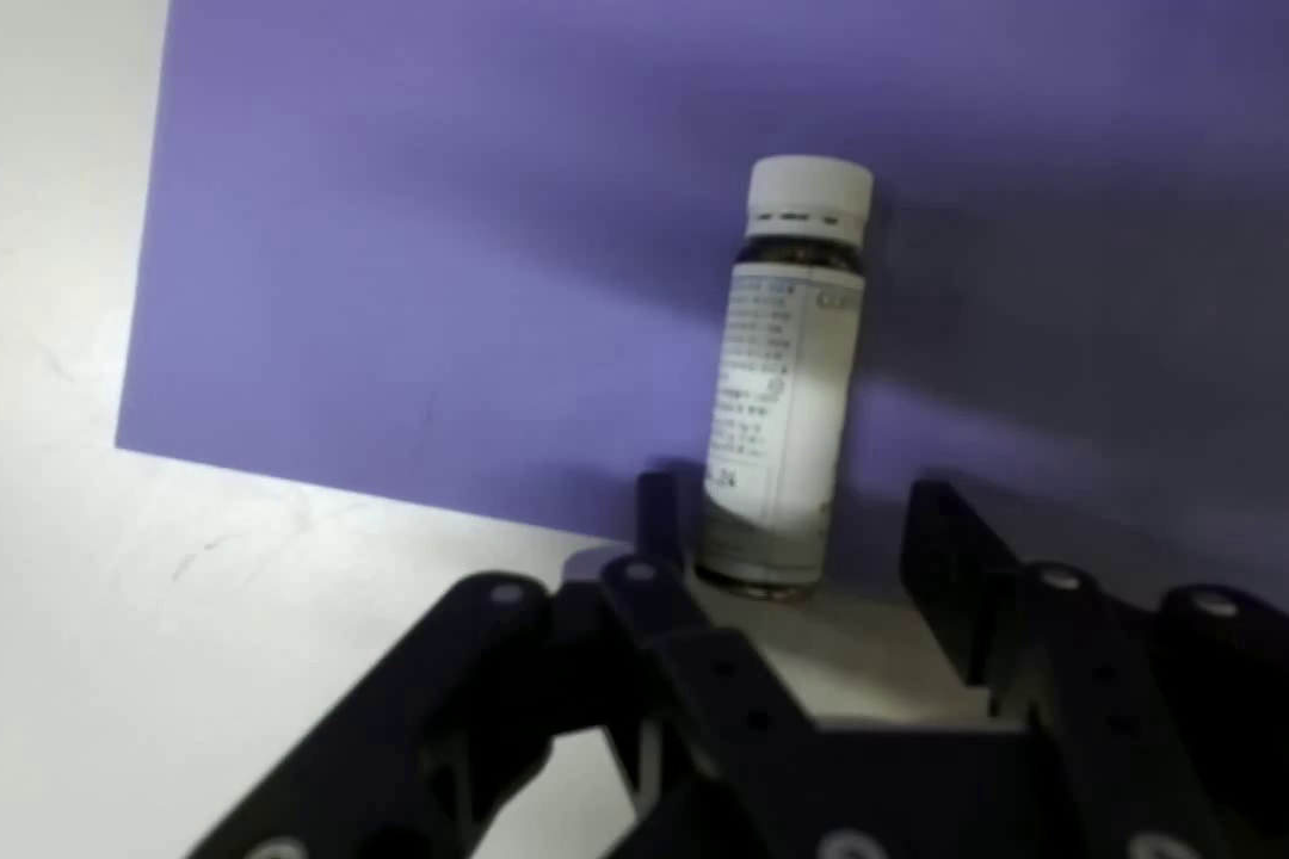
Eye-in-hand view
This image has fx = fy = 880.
Query: Across, is the bottle bigger than 0.4 in? Reply YES or NO.
Result: YES
Query: Let me know the length of the bottle. Give it in inches. Number only.
Result: 3.2
